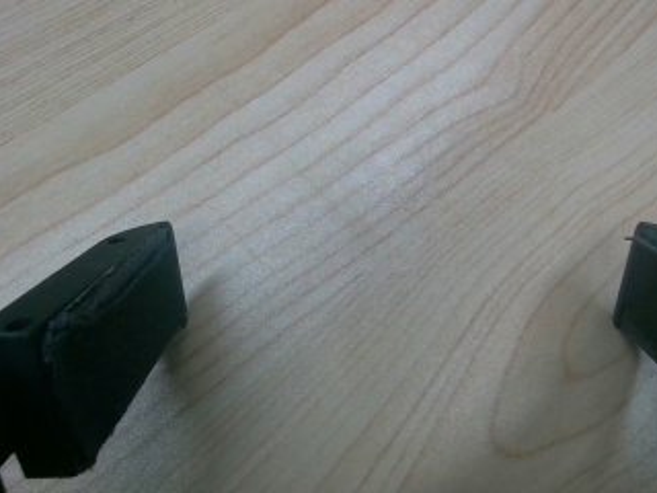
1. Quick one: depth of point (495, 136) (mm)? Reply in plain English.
111 millimetres, roughly.
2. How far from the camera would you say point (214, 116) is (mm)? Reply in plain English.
Its depth is about 119 millimetres.
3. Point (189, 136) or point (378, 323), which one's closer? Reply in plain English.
Closer: point (378, 323)
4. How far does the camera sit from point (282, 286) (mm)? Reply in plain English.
Looks like 101 millimetres.
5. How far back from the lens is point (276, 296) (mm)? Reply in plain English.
100 millimetres, roughly.
